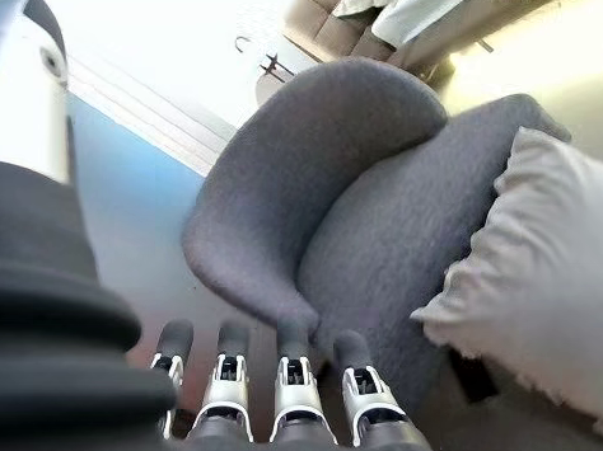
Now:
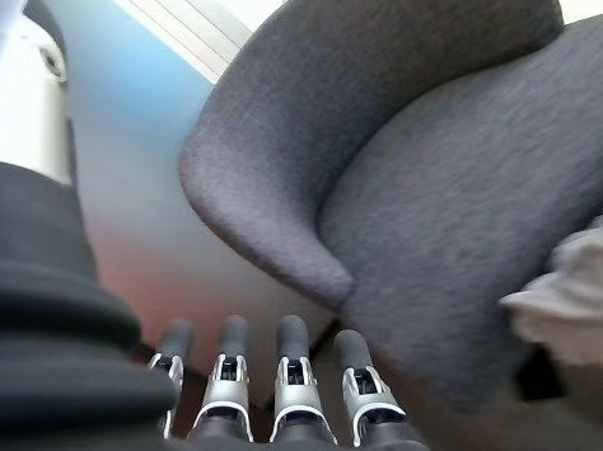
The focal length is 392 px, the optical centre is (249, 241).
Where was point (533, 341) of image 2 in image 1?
[441, 344]
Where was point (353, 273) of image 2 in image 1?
[319, 311]
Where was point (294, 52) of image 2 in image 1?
[263, 150]
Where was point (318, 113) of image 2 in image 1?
[287, 192]
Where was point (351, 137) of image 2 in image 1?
[315, 208]
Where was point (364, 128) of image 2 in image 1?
[324, 200]
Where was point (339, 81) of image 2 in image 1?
[299, 168]
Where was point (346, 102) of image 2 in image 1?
[307, 182]
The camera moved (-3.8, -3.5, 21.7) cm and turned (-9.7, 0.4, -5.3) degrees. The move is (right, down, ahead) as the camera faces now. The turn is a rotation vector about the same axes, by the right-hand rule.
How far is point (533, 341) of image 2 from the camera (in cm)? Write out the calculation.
Same point in image 1: (441, 344)
Lens distortion: too large to triangulate
Depth by eye ≈ 49.0 cm
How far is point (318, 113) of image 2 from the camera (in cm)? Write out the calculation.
Same point in image 1: (287, 192)
Lens distortion: small
Without the rotation = (287, 192) rotated by (9.7, -0.4, 5.3) degrees = (293, 126)
Parallax in x = 293 − 318 = -25 px
Pixels from centre = 293 − 249 = 44 px
Depth = (focal length × move right − pixels from centre × move ahead) ÷ parallax = (392 × (-3.8) − 44 × 21.7) ÷ (-25) = (-1489.6 − 954.8) ÷ (-25) = -2444.4 ÷ (-25) = 97.8 cm
